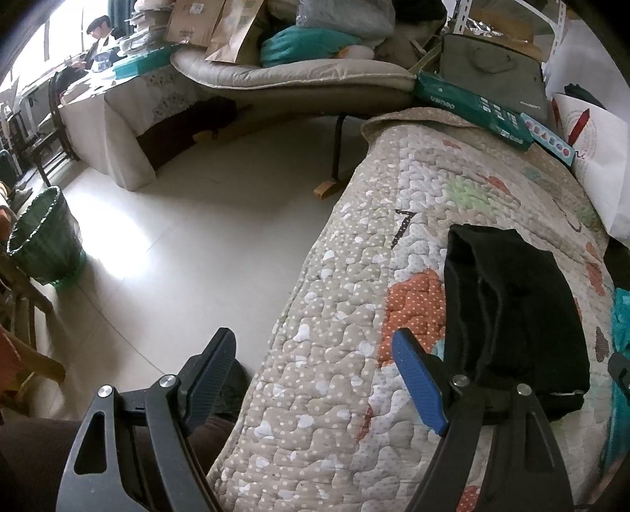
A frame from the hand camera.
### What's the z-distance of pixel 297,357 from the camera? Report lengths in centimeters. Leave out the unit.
19

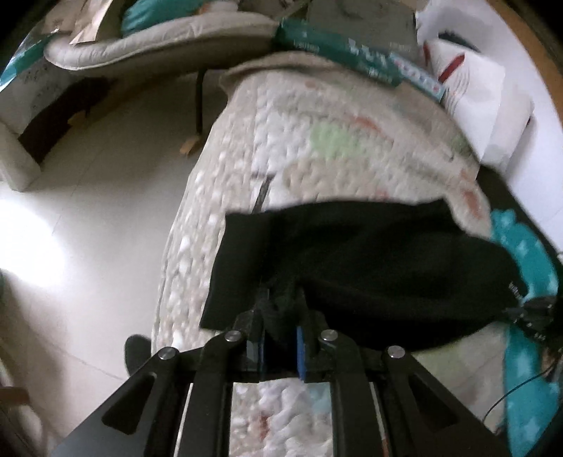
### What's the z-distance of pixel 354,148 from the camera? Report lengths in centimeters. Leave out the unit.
27

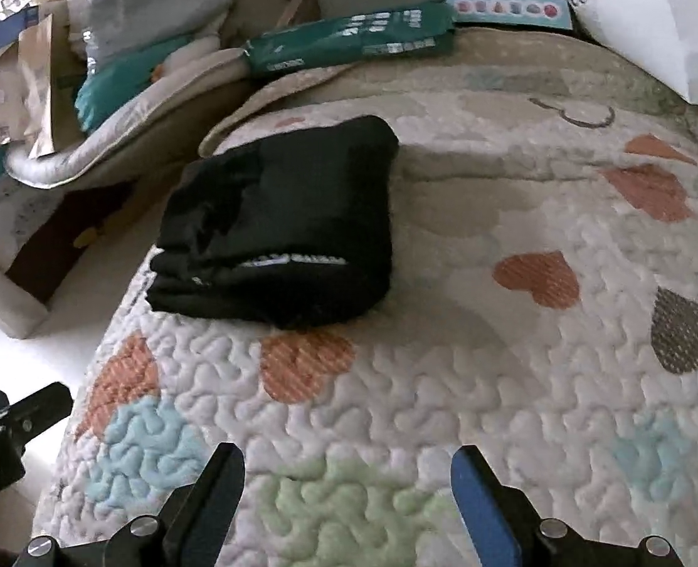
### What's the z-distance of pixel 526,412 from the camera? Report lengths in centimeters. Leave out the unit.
19

